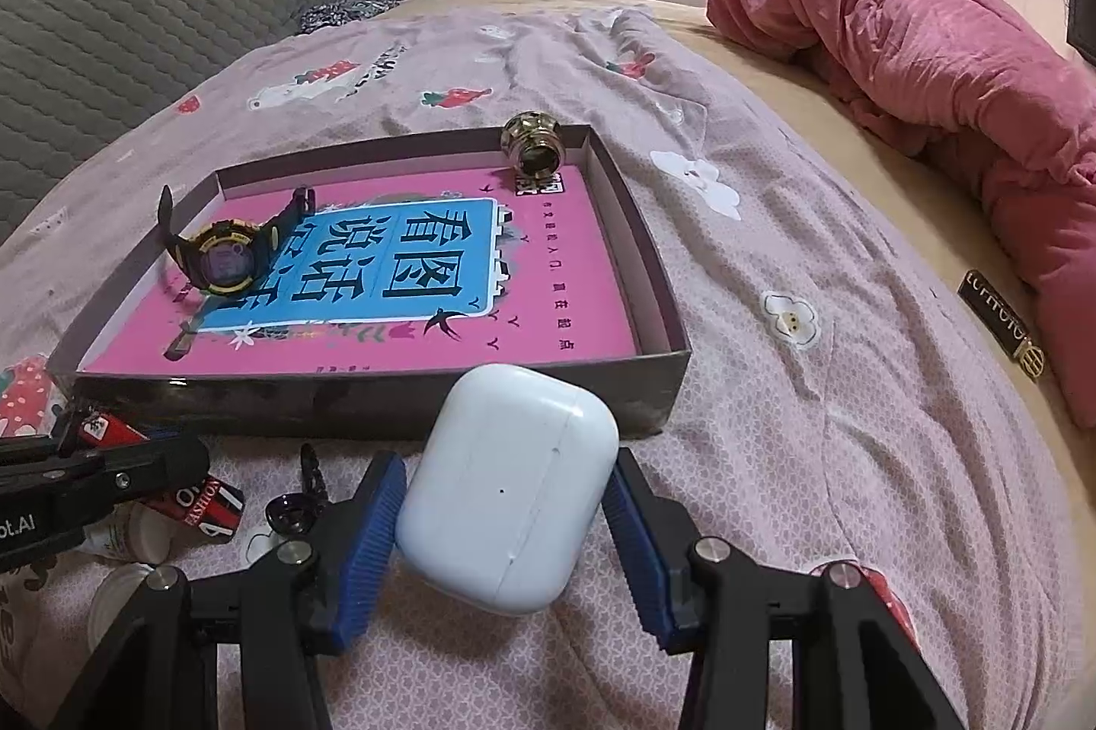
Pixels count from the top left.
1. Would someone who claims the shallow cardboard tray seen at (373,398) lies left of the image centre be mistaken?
no
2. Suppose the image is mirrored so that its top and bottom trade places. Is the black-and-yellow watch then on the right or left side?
left
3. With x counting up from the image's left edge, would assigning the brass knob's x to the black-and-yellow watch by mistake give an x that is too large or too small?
too large
